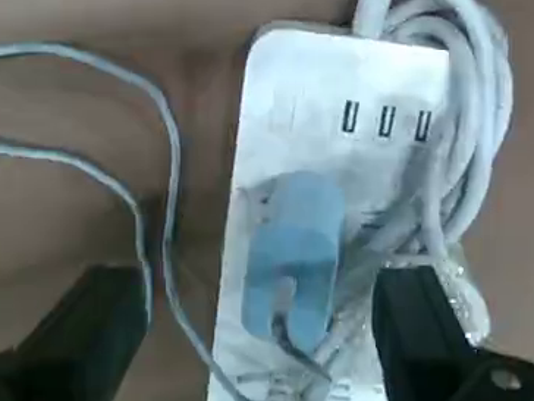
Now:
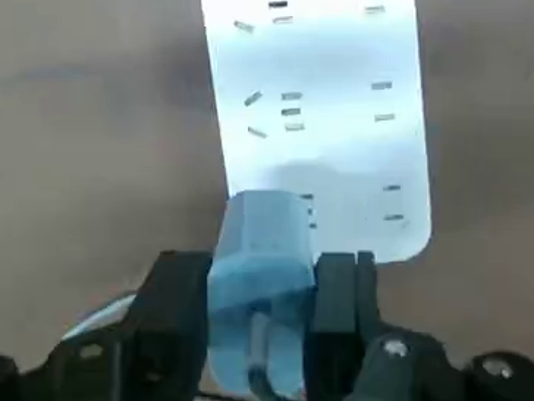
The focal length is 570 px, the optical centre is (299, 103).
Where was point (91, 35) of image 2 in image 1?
out of view
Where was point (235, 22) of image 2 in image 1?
out of view
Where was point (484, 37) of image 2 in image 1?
out of view
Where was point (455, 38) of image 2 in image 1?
out of view
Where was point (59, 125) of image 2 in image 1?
out of view
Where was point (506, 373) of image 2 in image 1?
on the gripper
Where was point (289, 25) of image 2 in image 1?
out of view
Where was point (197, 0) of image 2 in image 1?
out of view
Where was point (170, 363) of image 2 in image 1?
on the gripper
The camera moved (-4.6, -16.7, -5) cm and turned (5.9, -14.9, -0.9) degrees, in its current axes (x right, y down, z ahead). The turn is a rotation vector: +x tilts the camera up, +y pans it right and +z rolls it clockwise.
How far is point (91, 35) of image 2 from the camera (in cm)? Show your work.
Same point in image 1: out of view, so can't triangulate
Estimated depth ≈ 23.7 cm
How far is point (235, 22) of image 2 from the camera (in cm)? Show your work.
Same point in image 1: out of view, so can't triangulate
Estimated depth ≈ 21.7 cm
